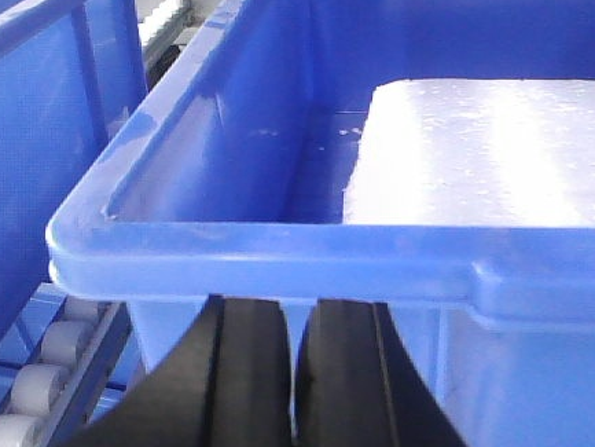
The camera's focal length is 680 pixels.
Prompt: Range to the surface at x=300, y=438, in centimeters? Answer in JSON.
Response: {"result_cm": 8.4}

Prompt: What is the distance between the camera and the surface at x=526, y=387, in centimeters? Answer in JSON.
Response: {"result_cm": 19.1}

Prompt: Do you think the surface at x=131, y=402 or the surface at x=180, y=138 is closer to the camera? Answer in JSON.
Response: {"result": "surface at x=131, y=402"}

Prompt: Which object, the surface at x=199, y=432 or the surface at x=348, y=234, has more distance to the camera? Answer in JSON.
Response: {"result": "surface at x=348, y=234"}

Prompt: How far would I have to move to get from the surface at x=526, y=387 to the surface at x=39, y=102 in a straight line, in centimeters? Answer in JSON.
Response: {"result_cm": 34.6}

